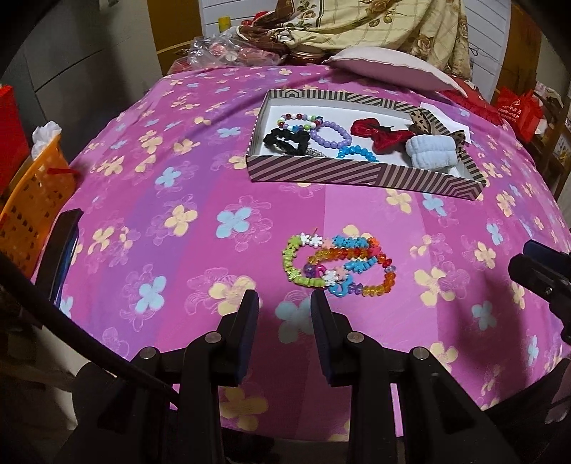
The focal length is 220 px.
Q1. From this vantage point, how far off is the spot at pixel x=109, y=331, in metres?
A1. About 0.152 metres

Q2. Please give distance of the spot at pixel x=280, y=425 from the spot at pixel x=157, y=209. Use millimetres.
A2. About 257 millimetres

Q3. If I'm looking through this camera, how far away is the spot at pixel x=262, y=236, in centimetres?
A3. About 21.0 centimetres

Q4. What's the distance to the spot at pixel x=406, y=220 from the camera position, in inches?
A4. About 8.6 inches

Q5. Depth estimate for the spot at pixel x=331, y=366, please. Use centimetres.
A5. About 6.8 centimetres

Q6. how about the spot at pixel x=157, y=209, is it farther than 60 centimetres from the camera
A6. No

